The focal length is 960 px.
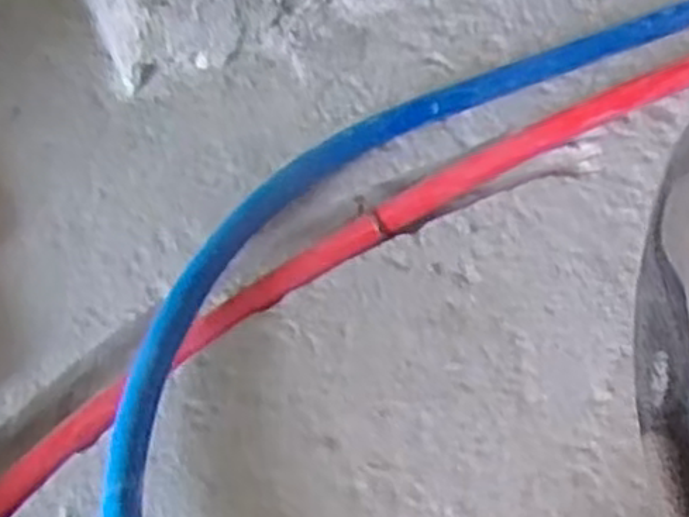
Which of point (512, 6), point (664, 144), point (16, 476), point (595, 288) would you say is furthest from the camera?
point (512, 6)

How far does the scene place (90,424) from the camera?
1.732ft

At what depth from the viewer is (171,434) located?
51.9cm

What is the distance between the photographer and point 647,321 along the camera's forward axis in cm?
20.5

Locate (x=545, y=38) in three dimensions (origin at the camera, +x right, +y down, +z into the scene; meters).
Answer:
(0.145, -0.158, 0.681)

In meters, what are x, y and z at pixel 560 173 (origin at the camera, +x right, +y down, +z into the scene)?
(0.140, -0.055, 0.616)

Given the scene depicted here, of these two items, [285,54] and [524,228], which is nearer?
[524,228]

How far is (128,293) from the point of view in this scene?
1.865 ft

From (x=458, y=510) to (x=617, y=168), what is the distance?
0.834ft

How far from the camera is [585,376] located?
53.8 centimetres

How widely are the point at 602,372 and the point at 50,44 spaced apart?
1.427 feet

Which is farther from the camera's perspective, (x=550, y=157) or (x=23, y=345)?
(x=550, y=157)

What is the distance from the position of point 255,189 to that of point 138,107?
11.3 cm

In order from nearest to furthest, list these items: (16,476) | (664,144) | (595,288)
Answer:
1. (16,476)
2. (595,288)
3. (664,144)

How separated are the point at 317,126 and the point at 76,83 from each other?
0.174m

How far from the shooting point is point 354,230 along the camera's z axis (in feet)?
1.934

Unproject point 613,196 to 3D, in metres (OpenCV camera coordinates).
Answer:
(0.172, -0.040, 0.605)

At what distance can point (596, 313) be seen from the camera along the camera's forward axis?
56.0 centimetres

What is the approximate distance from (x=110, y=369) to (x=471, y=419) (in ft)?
0.676

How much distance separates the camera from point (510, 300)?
1.855 feet

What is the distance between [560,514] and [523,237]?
17.1 centimetres

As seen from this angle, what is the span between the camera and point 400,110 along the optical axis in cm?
61.8

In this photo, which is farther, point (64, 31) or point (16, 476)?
point (64, 31)
